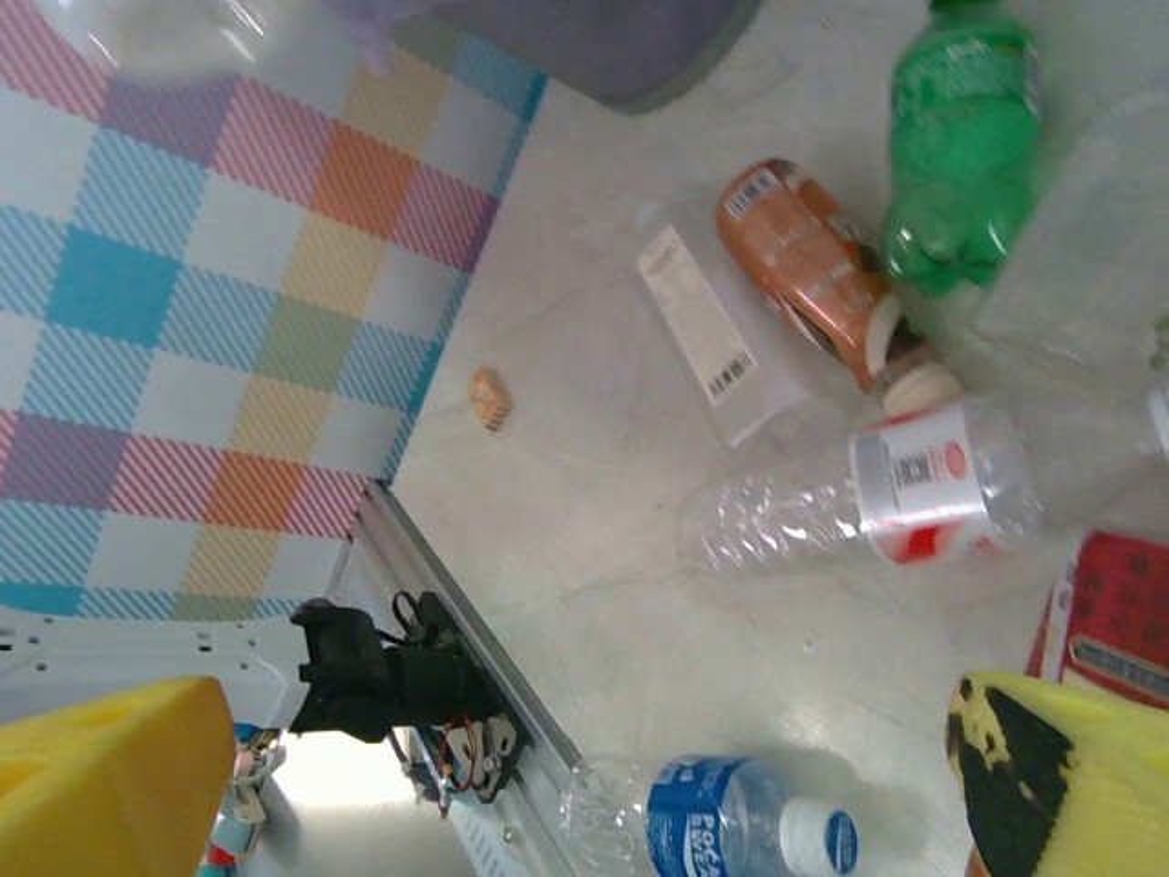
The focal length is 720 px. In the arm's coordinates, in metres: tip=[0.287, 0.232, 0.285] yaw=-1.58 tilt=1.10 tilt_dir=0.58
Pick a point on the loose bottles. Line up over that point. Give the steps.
Loose bottles: pixel (895, 483)
Where the gripper would land: (1129, 713)
Error right in the picture ≈ -0.044 m
Error up in the picture ≈ 0.088 m
Picture right, in the arm's axes = (cos(yaw), sin(yaw)) = (cos(-1.58), sin(-1.58)) = (-0.009, -1.000)
Picture up, in the arm's axes = (-sin(yaw), cos(yaw)) = (1.000, -0.009)
Move = error right × picture right + error up × picture up = -0.044 × (-0.009, -1.000) + 0.088 × (1.000, -0.009) = (0.088, 0.043) m
Goal = tip + move = (0.287, 0.232) + (0.088, 0.043) = (0.375, 0.275) m
Length of the move = √(0.088² + 0.043²) = 0.098 m
Already lined up (within 0.02 m)? 0.098 ≥ 0.02, so no
